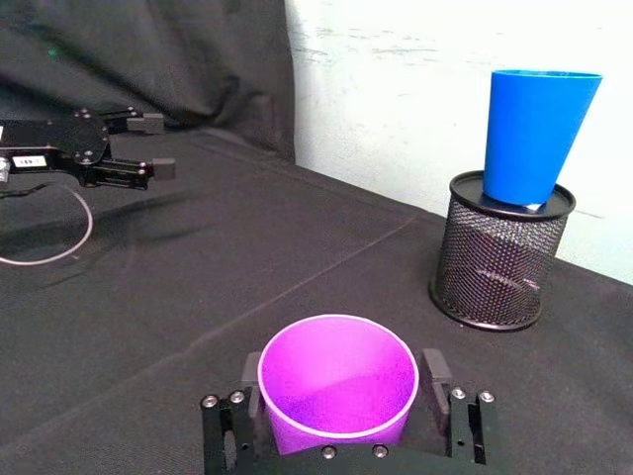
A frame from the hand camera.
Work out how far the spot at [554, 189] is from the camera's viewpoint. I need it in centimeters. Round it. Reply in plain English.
Roughly 29 cm from the viewpoint.
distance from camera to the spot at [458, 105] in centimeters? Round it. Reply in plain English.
Approximately 68 cm.
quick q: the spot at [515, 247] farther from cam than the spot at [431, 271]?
no
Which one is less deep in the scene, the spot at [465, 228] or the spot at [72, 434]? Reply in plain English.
The spot at [72, 434] is the nearer one.
